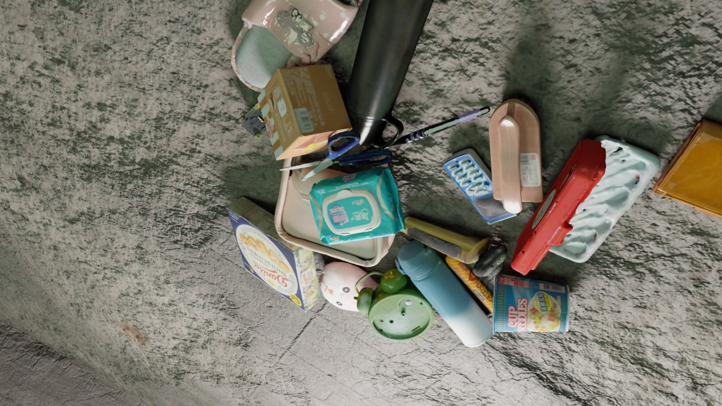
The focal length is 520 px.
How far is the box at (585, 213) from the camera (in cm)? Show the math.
Opposite edges: (621, 142), (524, 274)
Actual size: about 20.6 cm
Apparent size = sqrt((621 - 524)^2 + (274 - 142)^2) = 164 px
Distance = focal length * actual size / apparent size = 520 * 20.6 / 164 = 65.3 cm
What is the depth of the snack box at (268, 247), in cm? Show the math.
Opposite edges: (226, 209), (321, 297)
Actual size: about 24.4 cm
Apparent size = sqrt((321 - 226)^2 + (297 - 209)^2) = 129 px
Distance = focal length * actual size / apparent size = 520 * 24.4 / 129 = 98.4 cm
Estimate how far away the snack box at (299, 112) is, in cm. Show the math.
Opposite edges: (290, 67), (315, 152)
Actual size: about 11.7 cm
Apparent size = sqrt((315 - 290)^2 + (152 - 67)^2) = 89 px
Distance = focal length * actual size / apparent size = 520 * 11.7 / 89 = 68.4 cm
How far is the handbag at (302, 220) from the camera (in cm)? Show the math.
Opposite edges: (277, 200), (394, 237)
Actual size: about 19.2 cm
Apparent size = sqrt((394 - 277)^2 + (237 - 200)^2) = 123 px
Distance = focal length * actual size / apparent size = 520 * 19.2 / 123 = 81.2 cm
